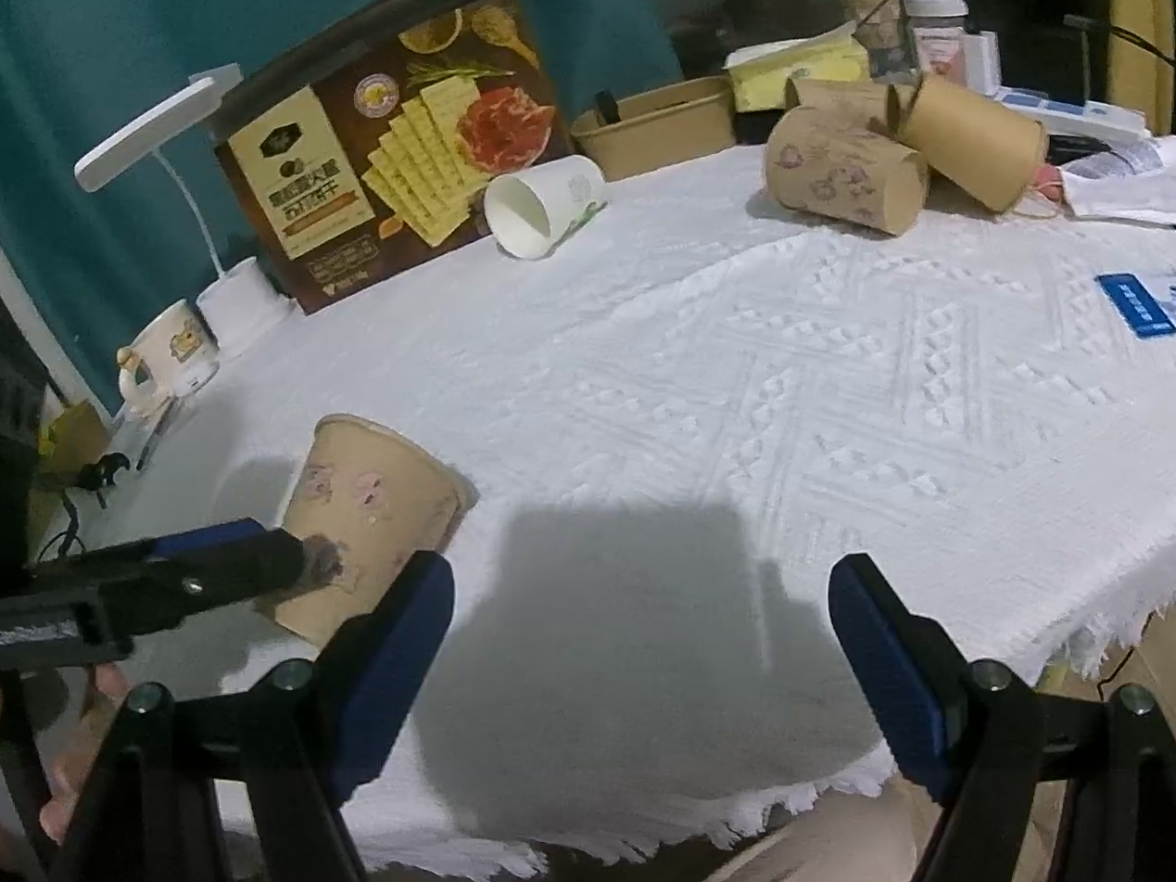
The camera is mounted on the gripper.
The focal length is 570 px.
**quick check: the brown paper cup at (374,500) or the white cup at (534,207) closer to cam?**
the brown paper cup

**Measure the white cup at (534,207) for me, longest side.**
approx. 10 cm

